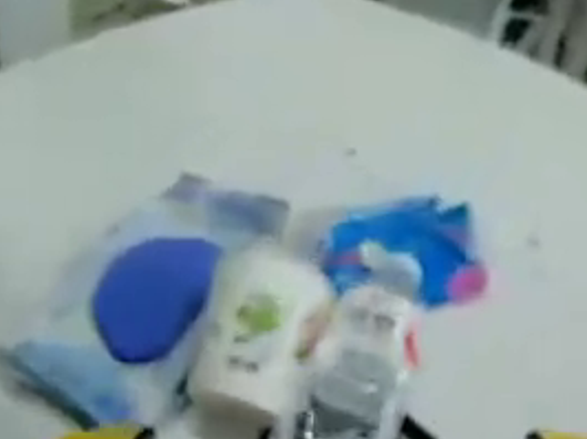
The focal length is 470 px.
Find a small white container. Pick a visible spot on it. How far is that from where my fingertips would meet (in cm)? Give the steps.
Where the fingertips would meet: at (373, 420), depth: about 12.8 cm
Small white container: at (270, 303), depth: about 23.3 cm
Forward = object depth - fingertip depth = 23.3 - 12.8 = 10.5 cm
Right of the fingertips: about -4.3 cm
Down from the fingertips: about -1.8 cm
Distance = sqrt(forward^2 + right^2 + down^2) = sqrt(10.5^2 + (-4.3)^2 + (-1.8)^2) = 11.5 cm
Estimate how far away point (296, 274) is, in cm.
24.8
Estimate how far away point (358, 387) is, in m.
0.23
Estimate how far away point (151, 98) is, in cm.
50.8
